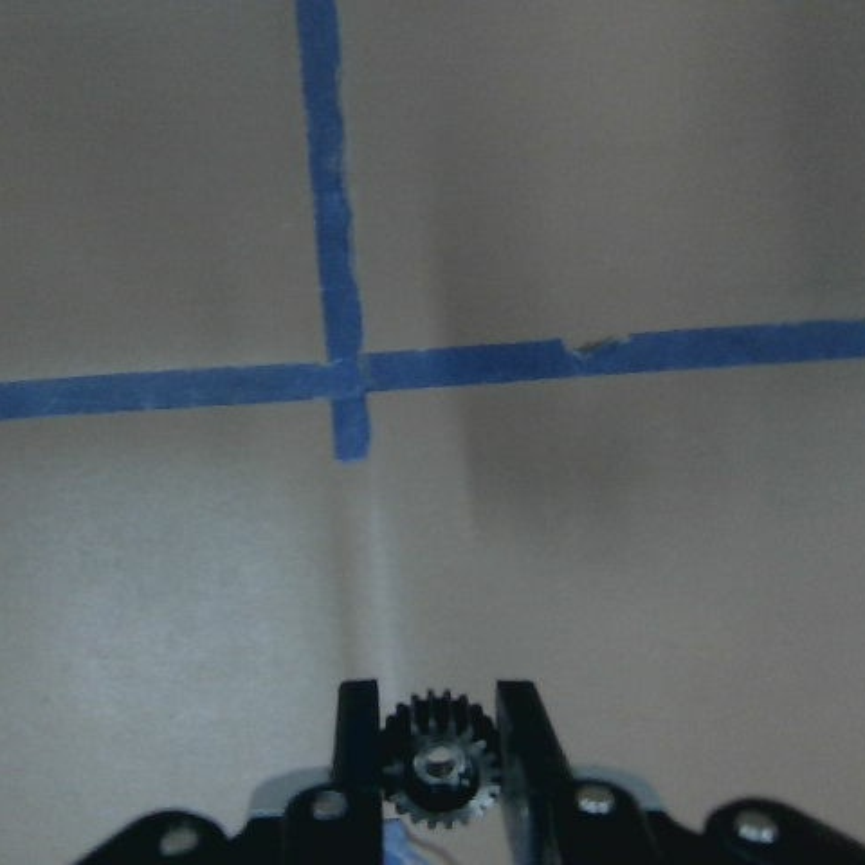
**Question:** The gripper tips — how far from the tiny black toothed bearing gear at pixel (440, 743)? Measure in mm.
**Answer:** The tiny black toothed bearing gear at pixel (440, 743) lies roughly 22 mm from the fingertips.

